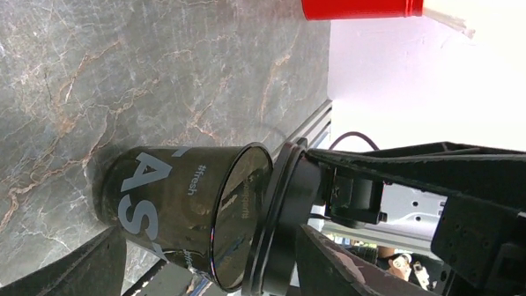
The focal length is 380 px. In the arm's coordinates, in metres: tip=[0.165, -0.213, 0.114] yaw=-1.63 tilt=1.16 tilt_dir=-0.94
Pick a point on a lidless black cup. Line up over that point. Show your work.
Lidless black cup: at (181, 196)
Where the gripper would land: (30, 194)
Gap right in the picture ≈ 0.040 m
Gap up in the picture ≈ -0.002 m
Picture right, in the arm's axes = (cos(yaw), sin(yaw)) = (cos(-1.63), sin(-1.63)) = (-0.059, -0.998)
Picture up, in the arm's axes = (-sin(yaw), cos(yaw)) = (0.998, -0.059)
Move = gap right · picture right + gap up · picture up = 0.040 · (-0.059, -0.998) + (-0.002) · (0.998, -0.059) = (-0.004, -0.040) m
Target = tip + move = (0.165, -0.213) + (-0.004, -0.040) = (0.161, -0.253) m
Distance to move = √((-0.004)² + (-0.040)²) = 0.040 m
Already lined up (within 0.02 m)? 0.040 ≥ 0.02, so no
